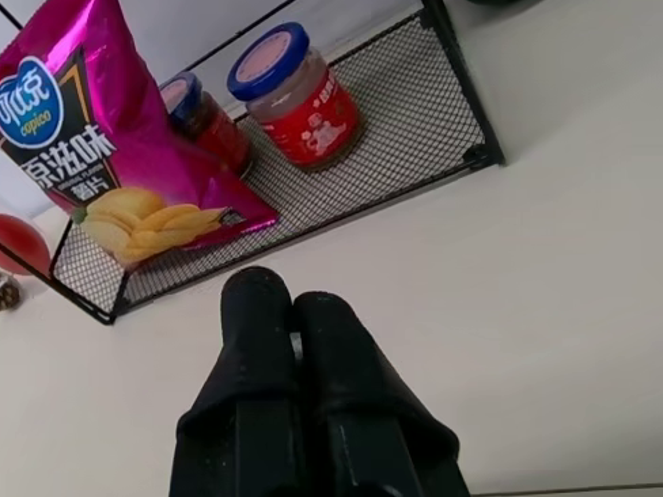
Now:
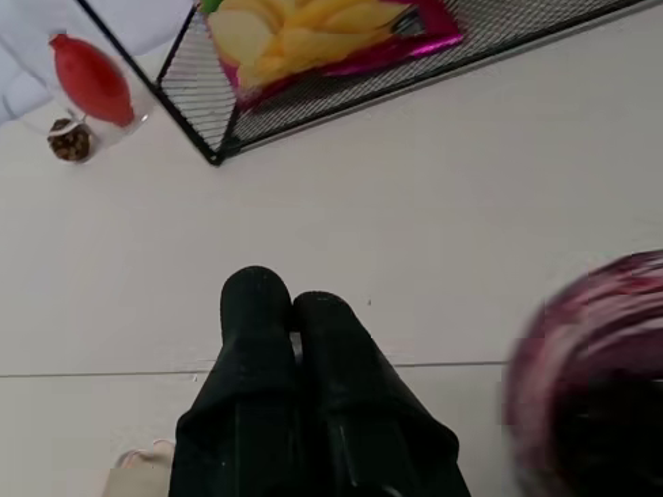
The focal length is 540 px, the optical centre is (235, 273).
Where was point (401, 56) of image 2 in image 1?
[236, 233]
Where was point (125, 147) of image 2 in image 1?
[47, 298]
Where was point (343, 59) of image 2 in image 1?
[191, 240]
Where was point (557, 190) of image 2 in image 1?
hidden
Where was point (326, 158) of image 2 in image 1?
[185, 323]
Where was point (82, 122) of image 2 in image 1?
[9, 278]
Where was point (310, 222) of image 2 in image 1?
[170, 383]
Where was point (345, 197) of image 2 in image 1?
[194, 361]
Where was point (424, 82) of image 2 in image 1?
[252, 256]
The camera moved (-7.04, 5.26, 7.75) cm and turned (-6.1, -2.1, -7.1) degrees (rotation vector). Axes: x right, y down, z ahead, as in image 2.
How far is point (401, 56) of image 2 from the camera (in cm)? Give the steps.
Match in image 1: (236, 233)
Lens distortion: small
Corrected for the turn = (236, 233) rotated by (6.1, 2.1, 7.1) degrees = (265, 176)
Parallax in x = 265 - 401 = -136 px
Pixels from centre = 265 - 235 = 30 px
Depth = (focal length * move right - pixels from centre * move ahead) / parallax = (540 * (-7.04) - 30 * 7.75) / (-136) = (-3801.6 - 232.5) / (-136) = -4034.1 / (-136) = 29.7 cm
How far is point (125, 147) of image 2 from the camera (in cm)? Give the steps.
Match in image 1: (47, 298)
Lens distortion: small
Corrected for the turn = (47, 298) rotated by (6.1, 2.1, 7.1) degrees = (70, 219)
Parallax in y = 219 - 147 = 72 px
Pixels from centre = 219 - 273 = -54 px
Depth = (focal length * move down - pixels from centre * move ahead) / parallax = (540 * 5.26 - (-54) * 7.75) / 72 = (2840.4 - (-418.5)) / 72 = 3258.9 / 72 = 45.3 cm
